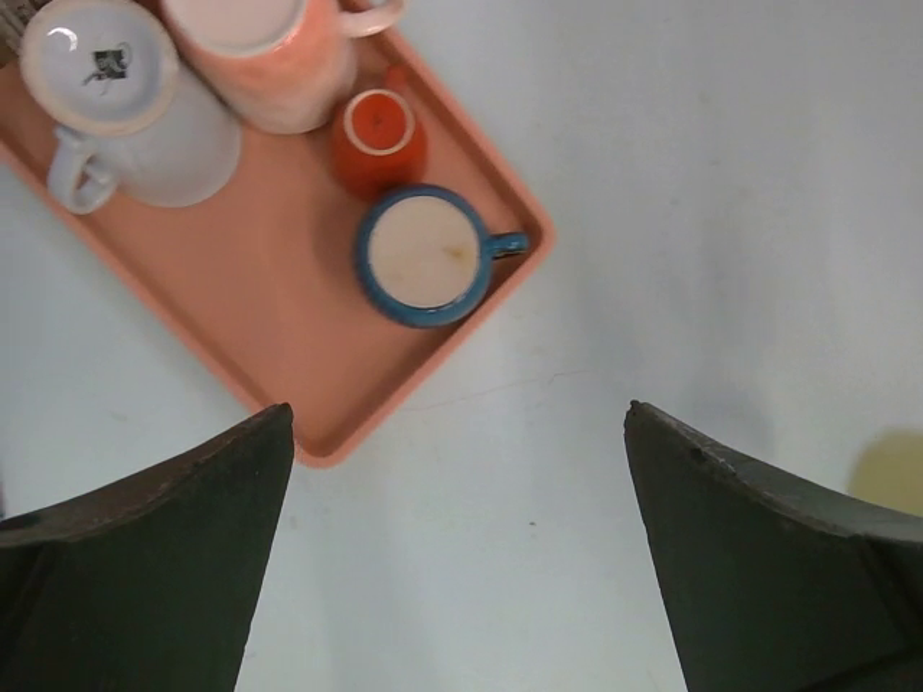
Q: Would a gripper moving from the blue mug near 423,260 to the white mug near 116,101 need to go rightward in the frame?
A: No
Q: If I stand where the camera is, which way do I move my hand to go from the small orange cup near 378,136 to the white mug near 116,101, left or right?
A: Left
